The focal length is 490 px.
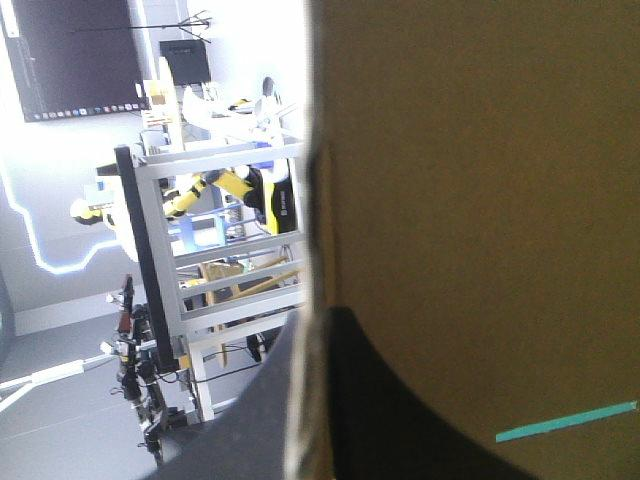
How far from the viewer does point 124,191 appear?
156.6 cm

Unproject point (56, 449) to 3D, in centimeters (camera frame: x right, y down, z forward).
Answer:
(-165.5, 149.6, 318.5)

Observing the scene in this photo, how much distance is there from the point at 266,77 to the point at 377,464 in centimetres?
313.3

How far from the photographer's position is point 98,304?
4821mm

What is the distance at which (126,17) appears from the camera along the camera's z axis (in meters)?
4.514

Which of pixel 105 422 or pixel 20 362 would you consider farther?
pixel 20 362

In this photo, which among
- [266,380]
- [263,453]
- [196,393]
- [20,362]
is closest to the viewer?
[263,453]

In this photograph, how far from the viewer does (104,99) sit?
460.9 cm

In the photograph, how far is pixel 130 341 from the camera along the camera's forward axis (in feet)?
5.962

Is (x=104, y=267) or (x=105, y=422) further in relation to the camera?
(x=104, y=267)

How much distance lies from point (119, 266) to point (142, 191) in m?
3.704

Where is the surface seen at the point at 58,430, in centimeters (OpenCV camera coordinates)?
(-172.1, 144.0, 334.0)

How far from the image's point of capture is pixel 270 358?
0.302 feet

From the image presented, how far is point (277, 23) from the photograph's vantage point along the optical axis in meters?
2.697

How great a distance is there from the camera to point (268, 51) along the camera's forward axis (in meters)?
2.927

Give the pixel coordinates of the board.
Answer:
[480,200]

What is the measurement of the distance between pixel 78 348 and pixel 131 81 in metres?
2.452

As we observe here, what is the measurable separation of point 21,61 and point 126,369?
3.685 metres
